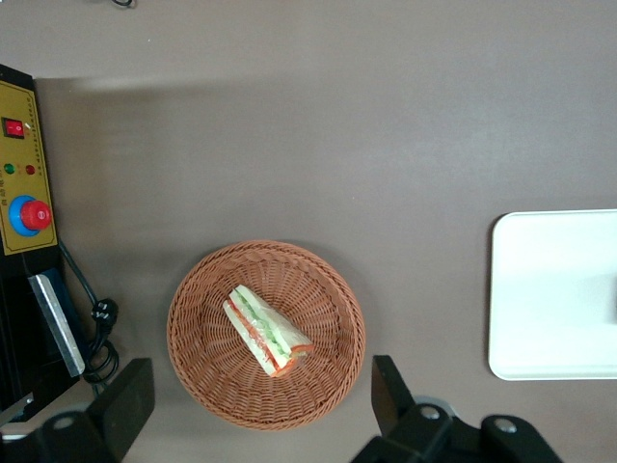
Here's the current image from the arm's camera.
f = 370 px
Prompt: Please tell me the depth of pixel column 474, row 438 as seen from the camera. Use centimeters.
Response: Approximately 10.1 cm.

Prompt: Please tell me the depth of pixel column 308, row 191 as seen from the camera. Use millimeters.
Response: The depth is 569 mm.

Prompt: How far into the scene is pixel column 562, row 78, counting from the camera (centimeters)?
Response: It's 53.0 cm away.

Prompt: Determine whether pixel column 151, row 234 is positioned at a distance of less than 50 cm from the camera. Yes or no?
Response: No

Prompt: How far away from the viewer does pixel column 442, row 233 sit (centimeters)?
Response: Its depth is about 56.7 cm.

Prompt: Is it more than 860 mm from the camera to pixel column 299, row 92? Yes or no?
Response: No

